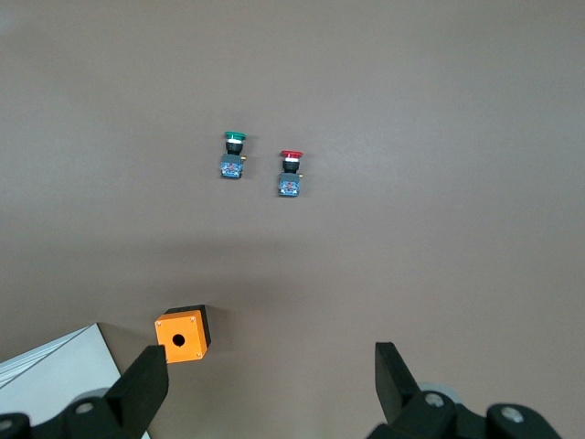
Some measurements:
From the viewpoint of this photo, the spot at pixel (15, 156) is 64.3 cm away.
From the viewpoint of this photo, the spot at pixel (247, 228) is 65.0 cm away.
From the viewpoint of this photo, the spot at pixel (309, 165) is 63.8 cm away.
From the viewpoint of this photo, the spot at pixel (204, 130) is 63.4 cm away.
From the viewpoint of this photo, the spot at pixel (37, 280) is 66.4 cm away.
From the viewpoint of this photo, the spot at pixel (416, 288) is 65.7 cm away.
